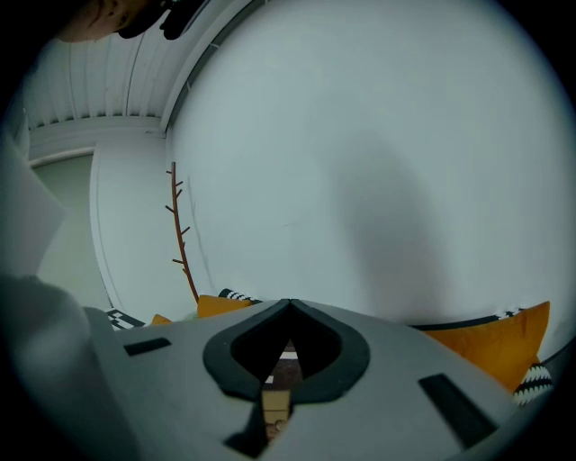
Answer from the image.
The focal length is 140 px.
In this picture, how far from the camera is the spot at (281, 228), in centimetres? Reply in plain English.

The spot at (281, 228) has a depth from the camera of 48.2 cm.

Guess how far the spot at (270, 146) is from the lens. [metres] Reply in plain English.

Looking through the camera, the spot at (270, 146) is about 0.453 m away.

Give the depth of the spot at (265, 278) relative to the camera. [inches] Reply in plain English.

From where the picture was taken, the spot at (265, 278) is about 22.4 in away.

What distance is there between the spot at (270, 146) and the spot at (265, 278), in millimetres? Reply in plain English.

In the real scene, the spot at (270, 146) and the spot at (265, 278) are separated by 540 mm, point to point.

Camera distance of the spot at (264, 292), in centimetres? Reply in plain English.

Looking through the camera, the spot at (264, 292) is about 59.3 cm away.

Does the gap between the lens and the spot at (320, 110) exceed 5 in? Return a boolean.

true

